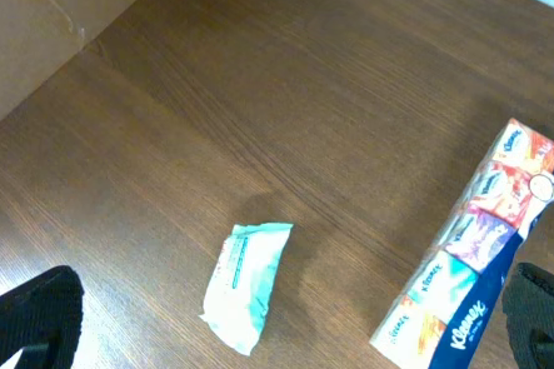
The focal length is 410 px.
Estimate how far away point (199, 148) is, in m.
0.498
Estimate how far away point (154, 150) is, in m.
0.502
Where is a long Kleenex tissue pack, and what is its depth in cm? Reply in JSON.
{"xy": [428, 333], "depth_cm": 34.7}
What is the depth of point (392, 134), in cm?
48.7
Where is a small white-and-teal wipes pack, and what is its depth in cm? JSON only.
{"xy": [241, 280], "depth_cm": 38.8}
